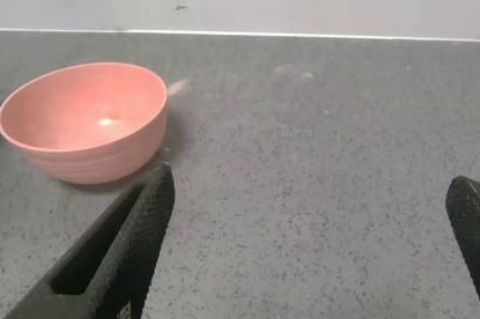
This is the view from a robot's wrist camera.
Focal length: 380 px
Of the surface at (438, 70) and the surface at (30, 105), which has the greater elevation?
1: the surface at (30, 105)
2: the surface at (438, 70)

1: the surface at (30, 105)

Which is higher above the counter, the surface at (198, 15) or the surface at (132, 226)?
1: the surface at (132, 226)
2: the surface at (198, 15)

1: the surface at (132, 226)

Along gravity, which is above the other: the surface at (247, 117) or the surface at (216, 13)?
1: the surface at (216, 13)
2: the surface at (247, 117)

1: the surface at (216, 13)

